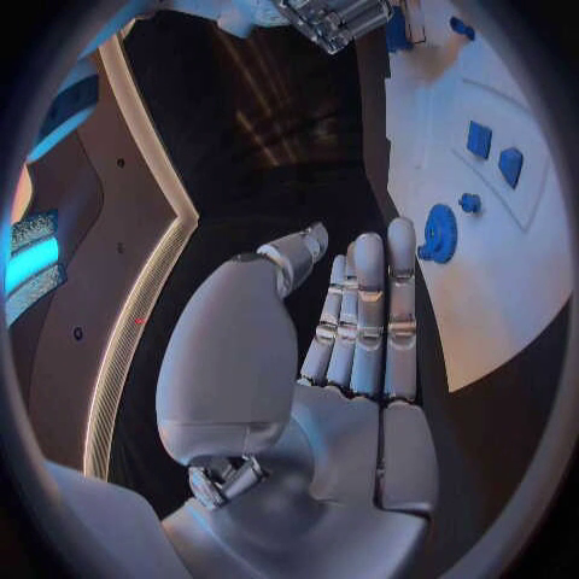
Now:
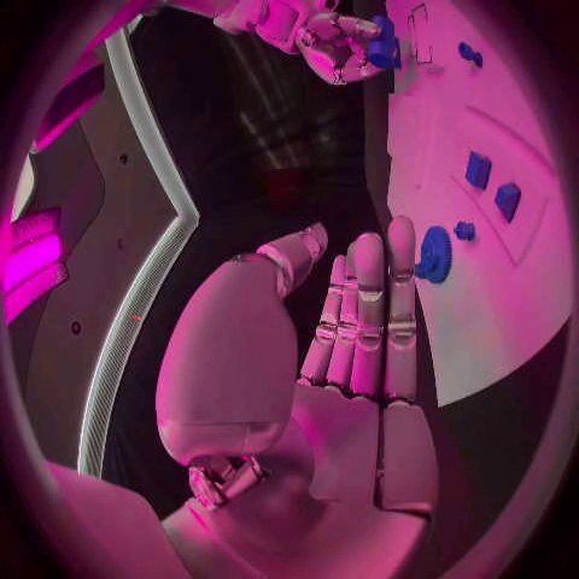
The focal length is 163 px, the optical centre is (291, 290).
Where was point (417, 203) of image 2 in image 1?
[419, 184]
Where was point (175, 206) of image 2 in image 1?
[174, 208]
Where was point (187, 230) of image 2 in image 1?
[187, 232]
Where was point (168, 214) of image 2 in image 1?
[167, 216]
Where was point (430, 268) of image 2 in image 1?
[435, 248]
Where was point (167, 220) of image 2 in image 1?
[166, 222]
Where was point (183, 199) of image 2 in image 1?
[183, 201]
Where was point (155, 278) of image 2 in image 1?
[155, 280]
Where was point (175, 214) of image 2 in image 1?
[174, 215]
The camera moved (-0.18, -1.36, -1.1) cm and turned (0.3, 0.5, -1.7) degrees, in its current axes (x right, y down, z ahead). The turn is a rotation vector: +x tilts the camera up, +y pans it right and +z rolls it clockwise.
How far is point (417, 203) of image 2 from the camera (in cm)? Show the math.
Same point in image 1: (419, 184)
Lens distortion: too large to triangulate
Depth by eye ≈ 20.4 cm
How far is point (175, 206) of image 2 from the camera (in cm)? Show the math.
Same point in image 1: (174, 208)
Lens distortion: too large to triangulate
Depth by eye ≈ 154.1 cm
